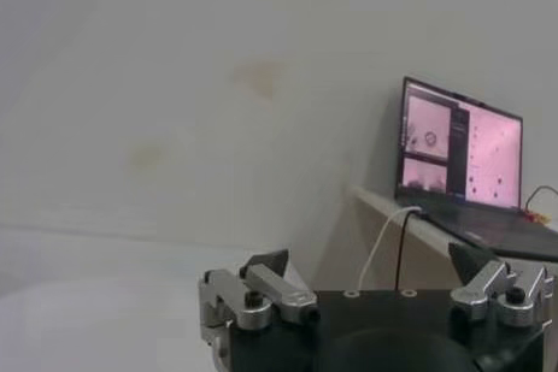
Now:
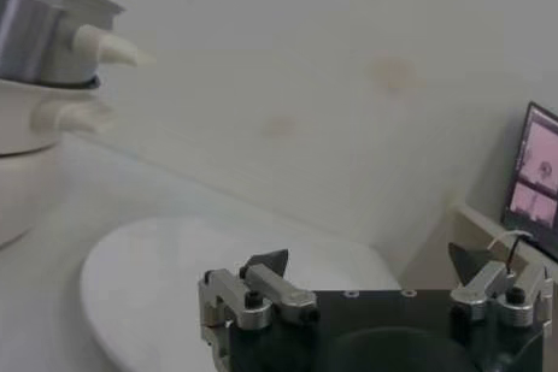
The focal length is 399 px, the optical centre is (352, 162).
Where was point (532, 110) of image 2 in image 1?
[407, 84]
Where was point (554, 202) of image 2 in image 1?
[444, 168]
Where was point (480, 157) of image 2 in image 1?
[368, 138]
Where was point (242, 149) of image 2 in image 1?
[111, 184]
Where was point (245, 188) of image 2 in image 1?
[124, 224]
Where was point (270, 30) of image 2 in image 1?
[111, 51]
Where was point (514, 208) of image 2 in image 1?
[406, 183]
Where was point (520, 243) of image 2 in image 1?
[409, 219]
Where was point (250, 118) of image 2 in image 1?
[111, 150]
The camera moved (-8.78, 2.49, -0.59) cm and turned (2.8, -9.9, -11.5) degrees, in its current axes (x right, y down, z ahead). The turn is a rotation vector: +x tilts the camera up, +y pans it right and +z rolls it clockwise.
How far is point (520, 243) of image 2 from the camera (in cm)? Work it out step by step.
In image 1: (409, 219)
Lens distortion: small
Corrected for the turn = (409, 219) rotated by (-2.8, 9.9, 11.5) degrees = (467, 259)
Shift in x = 467 - 520 = -53 px
Pixels from centre = 467 - 352 = 115 px
Depth = (focal length × move right - pixels from centre × move ahead) / shift = (399 × (-8.78) - 115 × (-0.59)) / (-53) = (-3503.22 - (-67.85)) / (-53) = -3435.37 / (-53) = 64.8 cm
